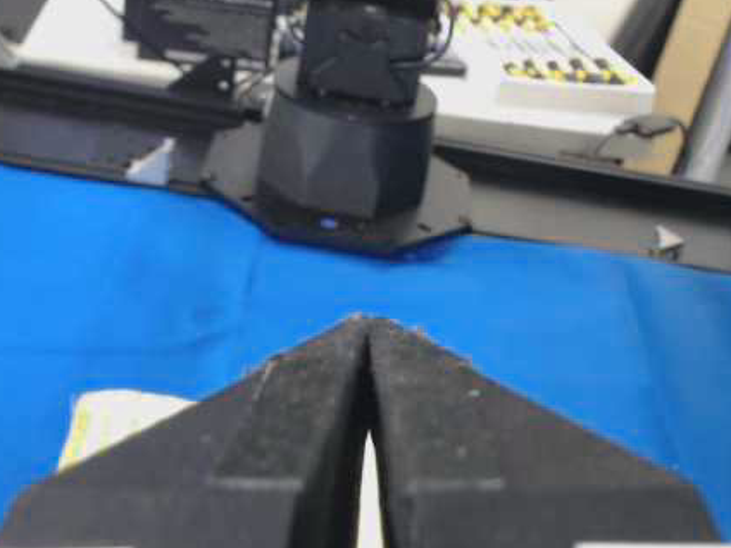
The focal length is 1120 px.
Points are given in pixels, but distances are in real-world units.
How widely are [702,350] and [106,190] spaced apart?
434 mm

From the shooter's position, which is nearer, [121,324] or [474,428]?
[474,428]

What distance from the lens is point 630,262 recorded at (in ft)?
2.771

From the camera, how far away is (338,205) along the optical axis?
2.606ft

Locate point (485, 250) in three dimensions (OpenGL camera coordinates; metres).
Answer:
(0.088, 0.017, -0.825)

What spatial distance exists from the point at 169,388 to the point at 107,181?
0.830ft

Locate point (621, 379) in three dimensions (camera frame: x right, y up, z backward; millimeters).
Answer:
(162, -67, -704)

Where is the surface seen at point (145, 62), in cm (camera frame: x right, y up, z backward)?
(-20.9, 20.1, -107.7)

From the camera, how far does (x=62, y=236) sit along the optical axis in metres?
0.749

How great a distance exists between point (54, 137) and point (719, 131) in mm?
2071

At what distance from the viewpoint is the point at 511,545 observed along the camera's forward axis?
0.250 ft

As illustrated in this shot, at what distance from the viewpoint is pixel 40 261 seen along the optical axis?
0.720 metres

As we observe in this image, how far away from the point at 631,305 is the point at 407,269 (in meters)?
0.160

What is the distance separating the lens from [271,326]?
0.695 metres

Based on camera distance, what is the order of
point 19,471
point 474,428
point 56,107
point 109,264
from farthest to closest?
point 56,107, point 109,264, point 19,471, point 474,428

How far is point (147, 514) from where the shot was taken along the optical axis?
7.9 cm

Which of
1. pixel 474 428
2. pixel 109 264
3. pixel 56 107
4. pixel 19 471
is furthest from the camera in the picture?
pixel 56 107

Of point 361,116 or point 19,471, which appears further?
point 361,116

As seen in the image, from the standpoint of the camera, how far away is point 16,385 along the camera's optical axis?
1.989 feet

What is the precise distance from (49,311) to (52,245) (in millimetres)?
77

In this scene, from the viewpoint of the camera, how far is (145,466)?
9.0cm

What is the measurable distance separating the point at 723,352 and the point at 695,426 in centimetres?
9.9

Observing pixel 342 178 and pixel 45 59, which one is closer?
pixel 342 178
